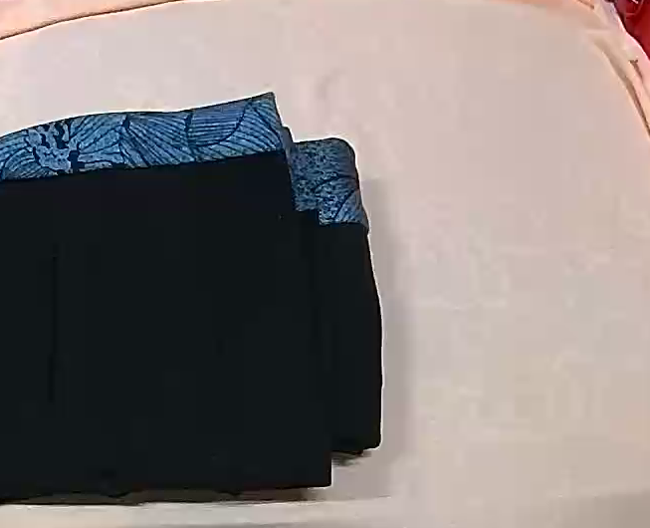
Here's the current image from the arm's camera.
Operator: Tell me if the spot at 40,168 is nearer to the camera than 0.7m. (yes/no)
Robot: Yes
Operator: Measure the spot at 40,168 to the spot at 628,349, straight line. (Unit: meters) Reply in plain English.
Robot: They're about 0.365m apart.
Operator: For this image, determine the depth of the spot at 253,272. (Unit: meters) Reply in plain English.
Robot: I'd estimate 0.278m.
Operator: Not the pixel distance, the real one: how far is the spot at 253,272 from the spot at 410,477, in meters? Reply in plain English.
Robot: It's about 0.146m.
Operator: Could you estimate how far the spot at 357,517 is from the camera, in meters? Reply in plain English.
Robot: Somewhere near 0.318m.
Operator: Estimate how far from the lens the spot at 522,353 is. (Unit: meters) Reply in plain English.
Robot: About 0.358m from the camera.
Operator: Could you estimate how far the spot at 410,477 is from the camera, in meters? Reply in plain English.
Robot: 0.326m.
